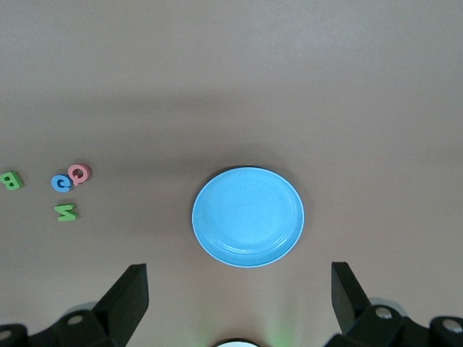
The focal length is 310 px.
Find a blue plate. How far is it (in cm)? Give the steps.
Pixel: (248, 214)
Edges: (210, 180), (285, 254)
Size in the image = √((285 - 210)² + (254 - 180)²) = 105 px
Actual size ≈ 19.5 cm
Distance from the camera = focal length × actual size / size in the image = 310 × 19.5 / 105 = 57.6 cm
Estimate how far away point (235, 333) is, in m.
0.654
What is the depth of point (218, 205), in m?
0.563
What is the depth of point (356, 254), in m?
0.606
